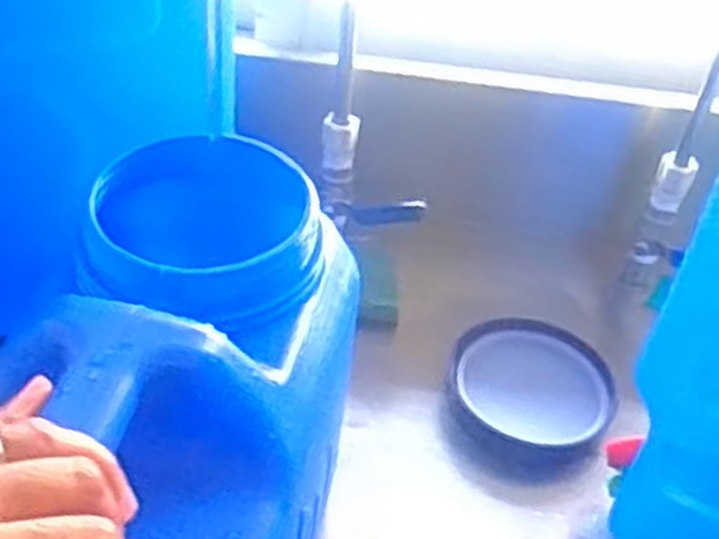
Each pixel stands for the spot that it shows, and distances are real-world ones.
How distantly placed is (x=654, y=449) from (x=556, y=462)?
15.3 centimetres

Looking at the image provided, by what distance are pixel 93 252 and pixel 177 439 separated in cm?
11.2

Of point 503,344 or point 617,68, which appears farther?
point 617,68

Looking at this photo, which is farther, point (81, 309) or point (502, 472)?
point (502, 472)

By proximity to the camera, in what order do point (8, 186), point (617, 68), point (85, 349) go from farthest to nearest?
point (617, 68) → point (8, 186) → point (85, 349)

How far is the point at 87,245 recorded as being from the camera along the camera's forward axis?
0.457 meters

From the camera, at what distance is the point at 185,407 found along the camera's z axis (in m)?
0.394

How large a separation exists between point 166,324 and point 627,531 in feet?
1.113

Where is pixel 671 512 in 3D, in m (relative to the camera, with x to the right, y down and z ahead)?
(0.169, 0.131, 0.527)

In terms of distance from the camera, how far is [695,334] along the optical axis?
0.495 m

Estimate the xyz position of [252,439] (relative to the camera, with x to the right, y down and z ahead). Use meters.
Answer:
(-0.045, 0.072, 0.412)

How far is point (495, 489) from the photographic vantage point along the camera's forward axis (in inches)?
26.82

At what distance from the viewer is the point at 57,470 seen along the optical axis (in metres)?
0.312

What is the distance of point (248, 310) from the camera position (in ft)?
1.479

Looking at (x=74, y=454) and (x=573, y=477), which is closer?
(x=74, y=454)

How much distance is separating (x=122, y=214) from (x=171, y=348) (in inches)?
6.56

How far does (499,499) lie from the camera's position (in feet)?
2.219

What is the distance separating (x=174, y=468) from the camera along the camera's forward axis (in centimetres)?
39.0

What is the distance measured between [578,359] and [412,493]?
0.170 meters

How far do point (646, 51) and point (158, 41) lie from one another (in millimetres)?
441

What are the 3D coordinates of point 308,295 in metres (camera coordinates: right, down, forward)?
(-0.026, 0.013, 0.476)

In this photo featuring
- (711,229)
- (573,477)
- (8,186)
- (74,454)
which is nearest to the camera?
(74,454)

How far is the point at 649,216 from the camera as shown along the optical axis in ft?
2.516
